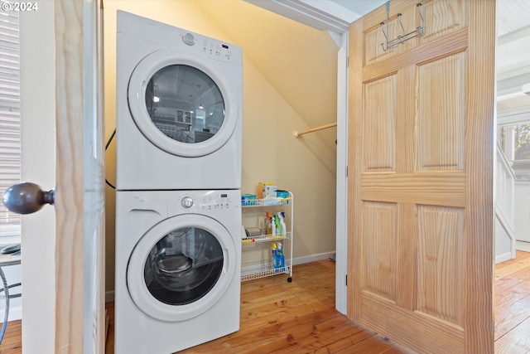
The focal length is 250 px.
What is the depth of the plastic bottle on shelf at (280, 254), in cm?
235.2
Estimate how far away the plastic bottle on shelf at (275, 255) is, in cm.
234.5
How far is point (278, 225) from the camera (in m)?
2.338
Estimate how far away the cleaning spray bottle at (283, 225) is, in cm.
233.8
